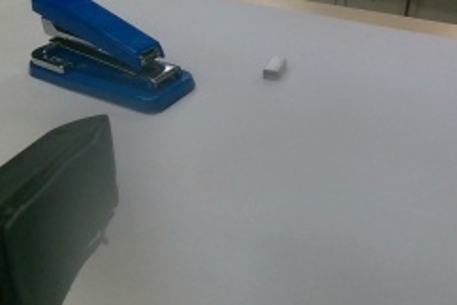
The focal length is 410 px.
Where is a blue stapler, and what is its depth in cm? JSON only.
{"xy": [98, 59], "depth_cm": 29.4}
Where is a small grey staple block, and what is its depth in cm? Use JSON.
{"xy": [275, 68], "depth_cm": 31.9}
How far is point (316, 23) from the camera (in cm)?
41.5
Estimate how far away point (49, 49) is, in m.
0.318
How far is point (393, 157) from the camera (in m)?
0.236
